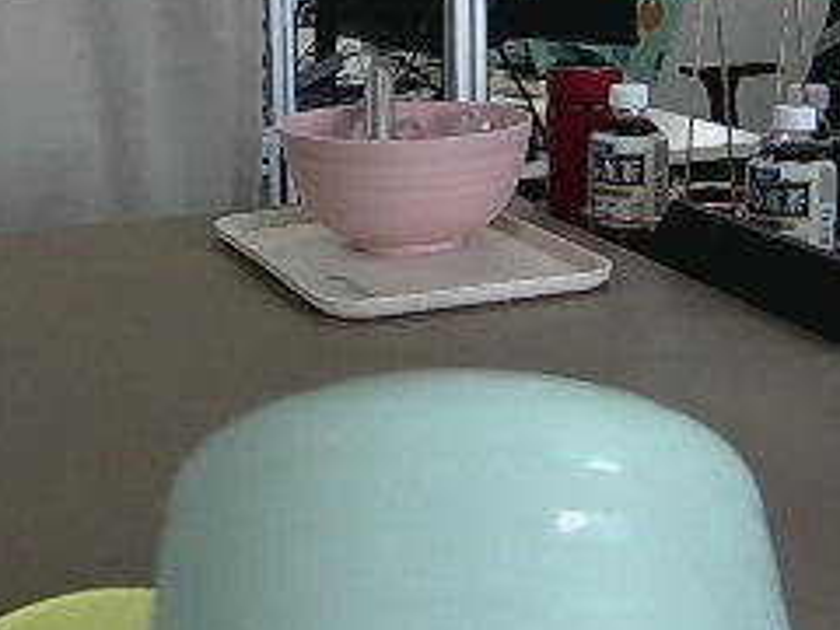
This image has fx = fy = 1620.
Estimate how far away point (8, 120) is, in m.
1.96
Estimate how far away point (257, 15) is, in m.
2.04
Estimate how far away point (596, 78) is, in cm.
134.7
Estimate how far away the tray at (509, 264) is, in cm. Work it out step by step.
Actual size ≈ 25.3 cm
Opposite edges: (252, 260), (605, 272)
Size in pixels = √((605 - 252)² + (272 - 260)²) = 353 px
Depth = focal length · actual size / size in pixels = 1620 · 25.3 / 353 = 116.1 cm
